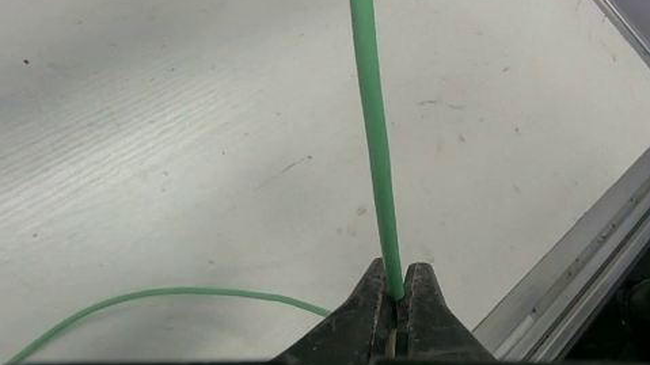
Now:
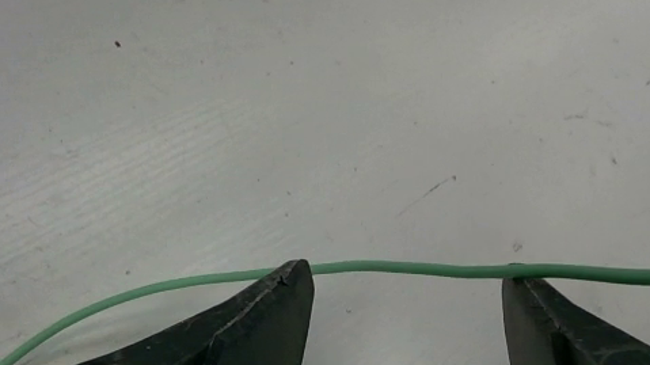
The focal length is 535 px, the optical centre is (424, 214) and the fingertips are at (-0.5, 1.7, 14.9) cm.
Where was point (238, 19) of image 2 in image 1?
[128, 36]
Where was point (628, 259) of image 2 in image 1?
[466, 220]
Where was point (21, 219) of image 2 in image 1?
out of view
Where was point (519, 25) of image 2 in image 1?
[383, 24]
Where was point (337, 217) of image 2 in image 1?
[206, 191]
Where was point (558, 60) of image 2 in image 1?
[418, 53]
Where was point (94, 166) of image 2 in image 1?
[8, 156]
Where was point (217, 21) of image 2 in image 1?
[110, 38]
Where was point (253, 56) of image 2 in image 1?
[139, 65]
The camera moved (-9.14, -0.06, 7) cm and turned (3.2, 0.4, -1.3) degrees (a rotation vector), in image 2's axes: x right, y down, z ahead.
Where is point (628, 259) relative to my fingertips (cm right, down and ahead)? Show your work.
Match in image 1: (466, 220)
Lens distortion: small
Without the rotation = (466, 220) rotated by (-3.2, -0.4, 1.3) degrees = (462, 251)
Shift in x = 462 - 628 = -166 px
Pixels from centre = 462 - 424 = 38 px
Depth = (focal length * move right - pixels from centre * move ahead) / shift = (535 * (-9.14) - 38 * 7) / (-166) = (-4889.9 - 266) / (-166) = -5155.9 / (-166) = 31.1 cm
Right of the camera ~ 12.0 cm
Down from the camera ~ 2.7 cm
Offset = (right, down, depth) - fingertips = (12.0, 2.7, 31.1) - (-0.5, 1.7, 14.9) = (12.5, 1.0, 16.2) cm
Between the fingers? no
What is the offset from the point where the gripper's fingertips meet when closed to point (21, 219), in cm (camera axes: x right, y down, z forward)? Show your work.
Match in image 1: out of view, so can't triangulate
Depth ~ 19.1 cm
Right of the camera ~ -14.6 cm
Down from the camera ~ 0.2 cm
Offset = (right, down, depth) - fingertips = (-14.6, 0.2, 19.1) - (-0.5, 1.7, 14.9) = (-14.1, -1.5, 4.2) cm
Between the fingers? no
